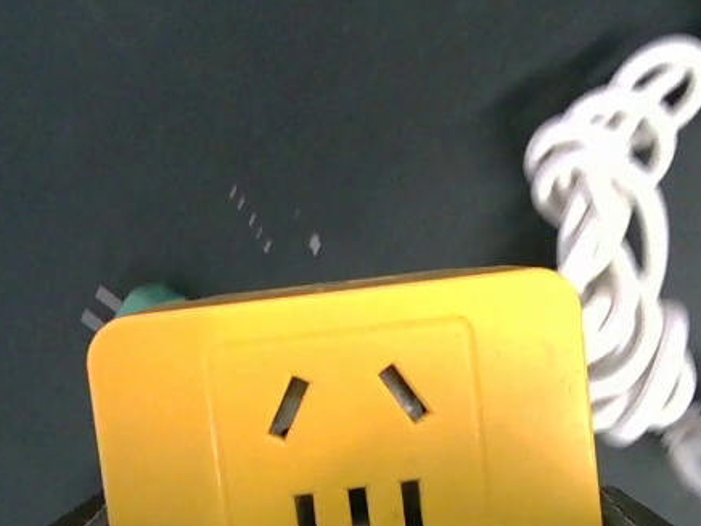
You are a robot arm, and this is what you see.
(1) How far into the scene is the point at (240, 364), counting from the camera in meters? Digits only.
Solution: 0.070
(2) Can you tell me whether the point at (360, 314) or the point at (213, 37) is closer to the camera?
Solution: point at (360, 314)
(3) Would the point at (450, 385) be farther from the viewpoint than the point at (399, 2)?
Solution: No.
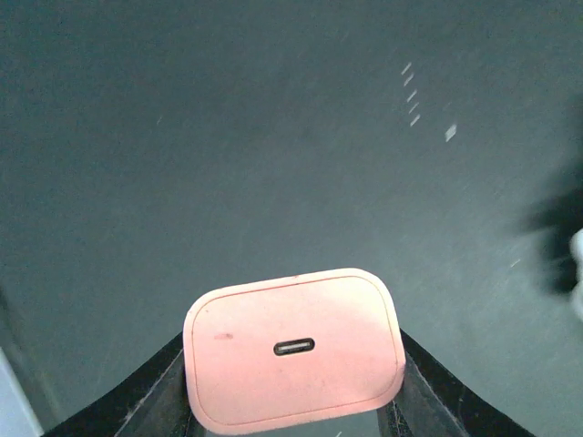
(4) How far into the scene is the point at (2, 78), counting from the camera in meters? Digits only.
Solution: 0.191
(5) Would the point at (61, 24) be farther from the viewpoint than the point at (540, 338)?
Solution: No.
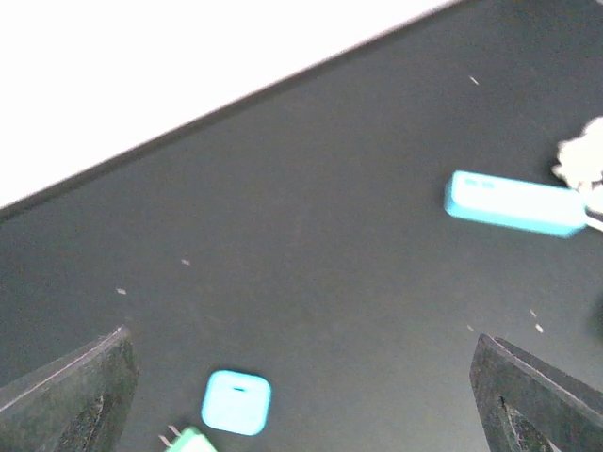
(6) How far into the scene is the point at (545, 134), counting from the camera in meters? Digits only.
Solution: 0.537
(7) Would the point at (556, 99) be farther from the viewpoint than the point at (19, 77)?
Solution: Yes.
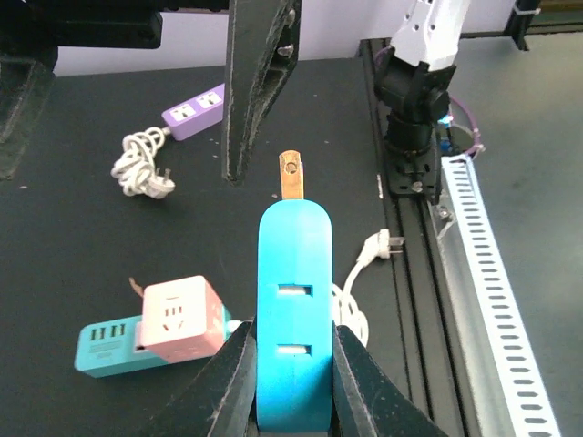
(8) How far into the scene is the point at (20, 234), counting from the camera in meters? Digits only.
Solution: 0.509
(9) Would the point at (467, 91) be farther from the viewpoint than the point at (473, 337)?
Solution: Yes.
